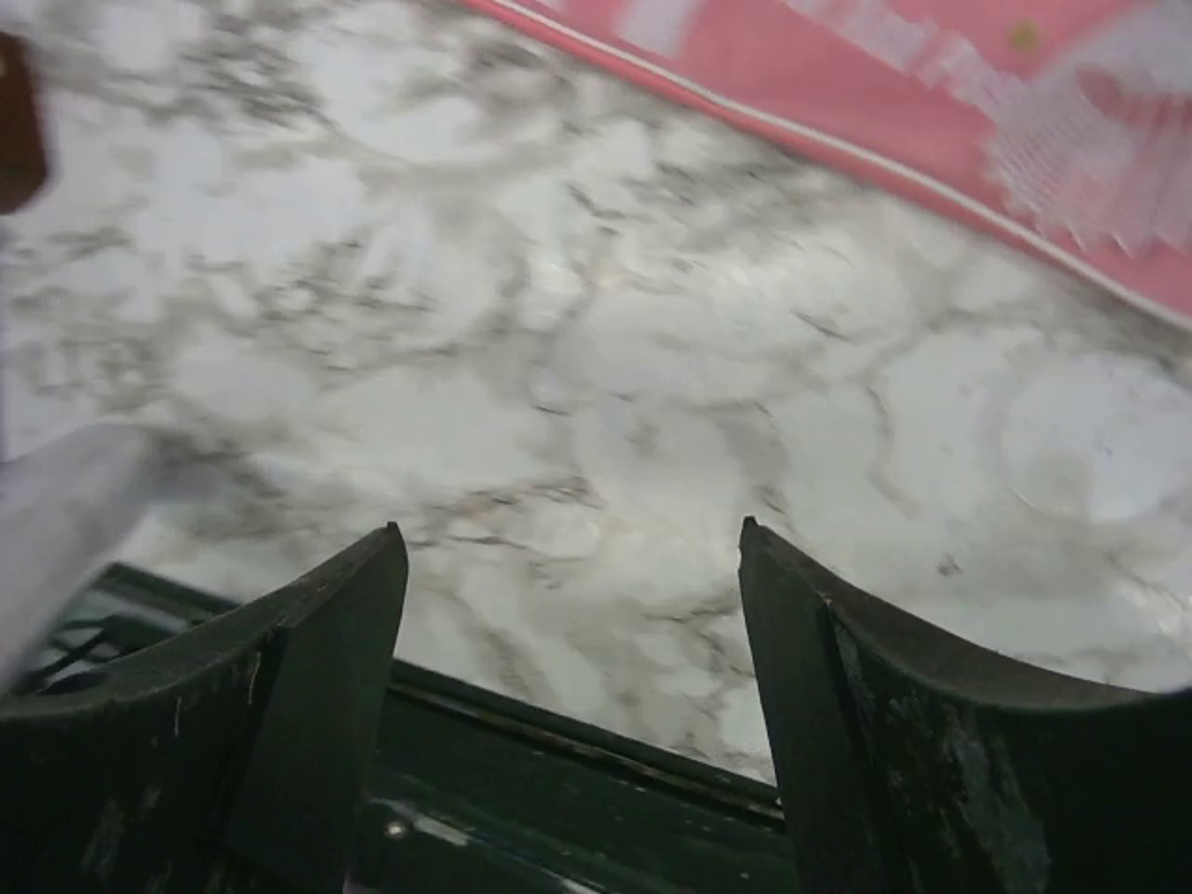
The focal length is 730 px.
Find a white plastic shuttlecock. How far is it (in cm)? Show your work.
Position in the image: (1090, 149)
Edges: (1089, 38), (1089, 248)
Span in pixels = 248 − 38 = 210 px
Real span ≈ 6.6 cm
Depth = focal length × real span / span in pixels = 730 × 6.6 / 210 = 22.9 cm
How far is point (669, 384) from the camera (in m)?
0.311
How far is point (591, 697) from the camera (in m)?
0.346
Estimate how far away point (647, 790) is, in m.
0.339
